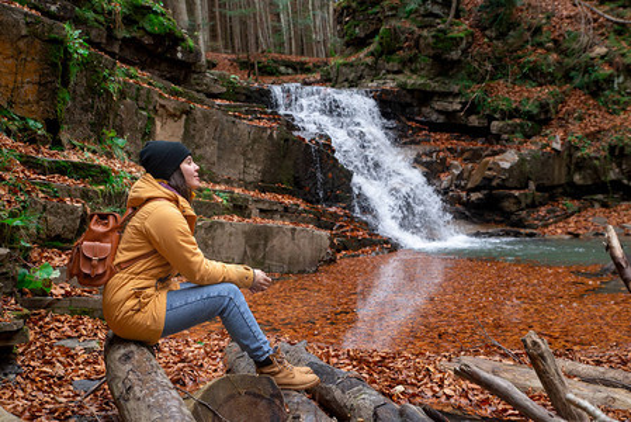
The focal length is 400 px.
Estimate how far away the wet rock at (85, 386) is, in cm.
291.5
